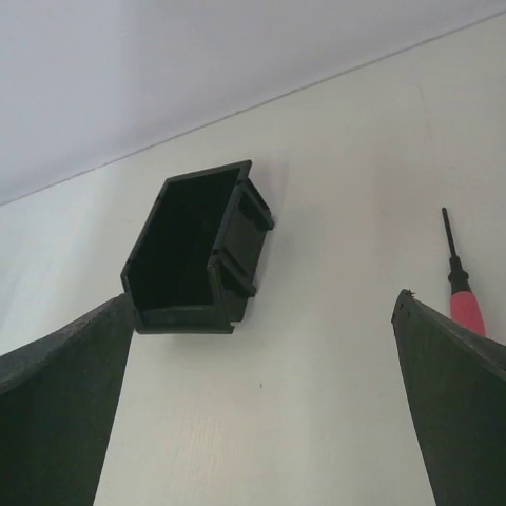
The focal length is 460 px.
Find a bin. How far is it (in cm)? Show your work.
Location: (237, 246)
Opposite edges: (134, 246), (261, 246)
Apparent size = 261 - 134 = 127 px
Real size ≈ 13.4 cm
Depth = focal length × real size / apparent size = 460 × 13.4 / 127 = 48.5 cm
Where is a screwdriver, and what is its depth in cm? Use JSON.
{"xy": [464, 296], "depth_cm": 33.9}
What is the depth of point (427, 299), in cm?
36.7
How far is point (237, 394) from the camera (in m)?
0.397
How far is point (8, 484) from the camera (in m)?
0.076
